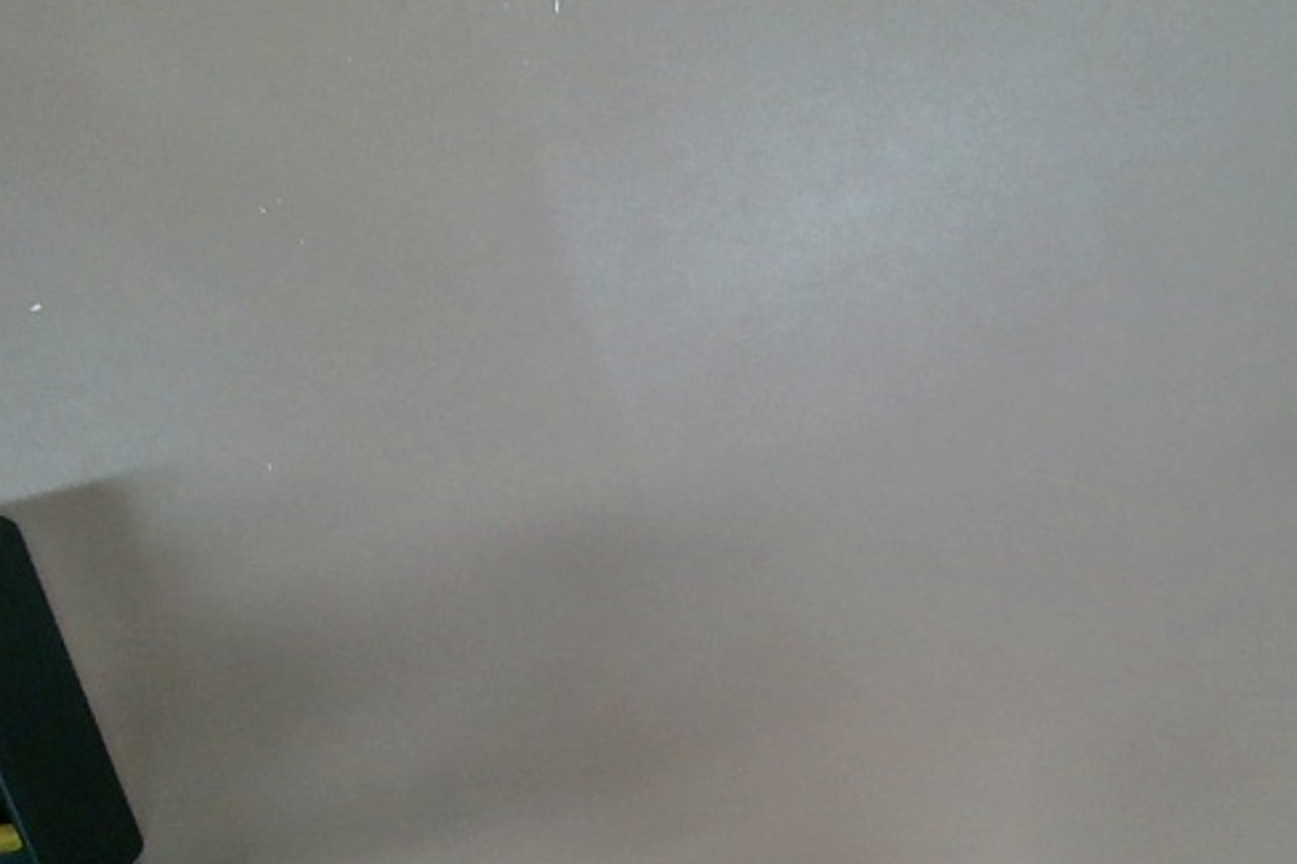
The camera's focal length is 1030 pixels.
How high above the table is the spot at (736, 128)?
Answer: 0.0 centimetres.
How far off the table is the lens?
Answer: 62.0 centimetres.
